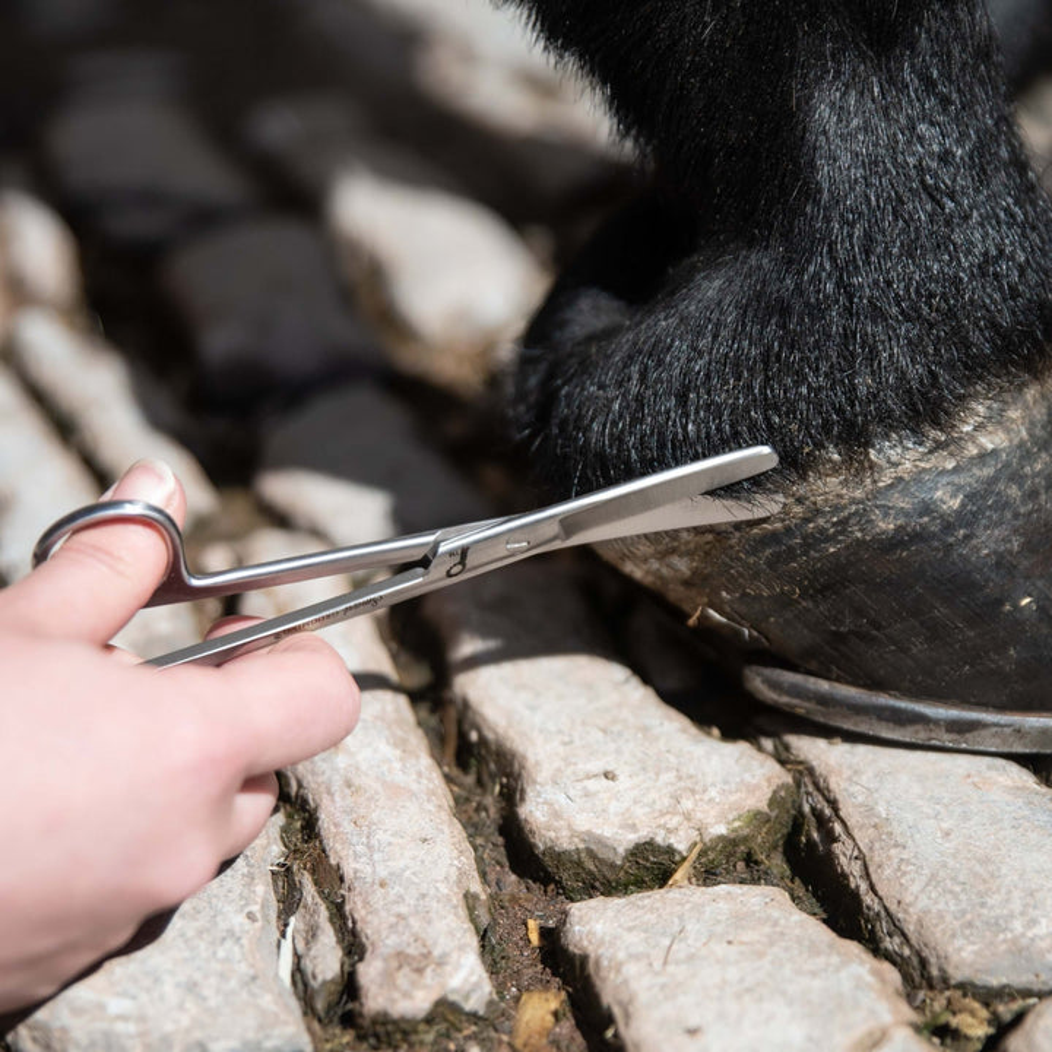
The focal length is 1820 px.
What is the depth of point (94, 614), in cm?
35.6
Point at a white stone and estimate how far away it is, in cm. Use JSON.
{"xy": [390, 830], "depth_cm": 39.1}
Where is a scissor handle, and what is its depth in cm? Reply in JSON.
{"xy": [113, 516], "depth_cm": 36.8}
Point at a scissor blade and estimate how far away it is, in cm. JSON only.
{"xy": [671, 498], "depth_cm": 38.7}
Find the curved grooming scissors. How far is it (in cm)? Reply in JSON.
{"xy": [437, 545], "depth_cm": 38.8}
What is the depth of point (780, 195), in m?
0.381
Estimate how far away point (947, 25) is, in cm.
37.5
